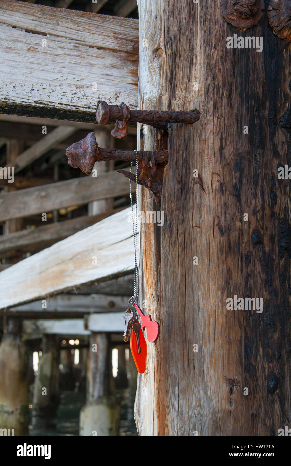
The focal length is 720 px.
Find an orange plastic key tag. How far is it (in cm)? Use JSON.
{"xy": [135, 349], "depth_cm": 122.8}
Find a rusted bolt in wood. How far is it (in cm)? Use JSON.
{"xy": [140, 117], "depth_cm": 117.6}
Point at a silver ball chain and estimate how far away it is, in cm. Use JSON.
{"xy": [135, 230], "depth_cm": 130.4}
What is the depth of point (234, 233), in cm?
118.2
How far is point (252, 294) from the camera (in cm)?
116.9
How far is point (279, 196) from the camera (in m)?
1.188
